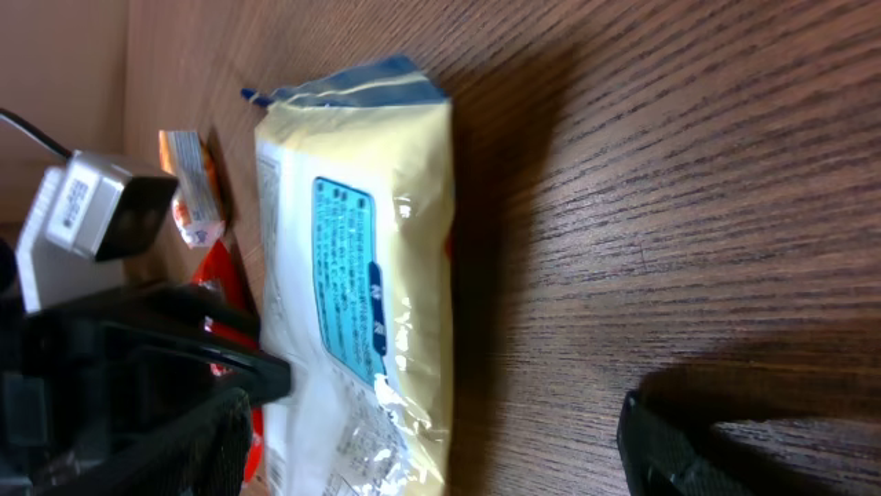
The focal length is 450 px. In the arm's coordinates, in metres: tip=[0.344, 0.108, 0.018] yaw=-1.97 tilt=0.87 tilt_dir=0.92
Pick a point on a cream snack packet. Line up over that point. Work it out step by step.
Cream snack packet: at (353, 130)
Spot straight below the gripper: (535, 360)
Gap right in the picture: about -0.054 m
Gap up in the picture: about 0.059 m
Picture right, in the arm's axes = (cos(yaw), sin(yaw)) = (cos(-1.97), sin(-1.97)) = (-0.389, -0.921)
Picture up, in the arm's axes = (-sin(yaw), cos(yaw)) = (0.921, -0.389)
Move = gap right * picture right + gap up * picture up = -0.054 * (-0.389, -0.921) + 0.059 * (0.921, -0.389) = (0.075, 0.027) m
Goal = tip + move = (0.344, 0.108) + (0.075, 0.027) = (0.419, 0.135) m
Distance to move = sqrt(0.075^2 + 0.027^2) = 0.080 m
Lined up already (within 0.02 m)? 0.080 >= 0.02, so no
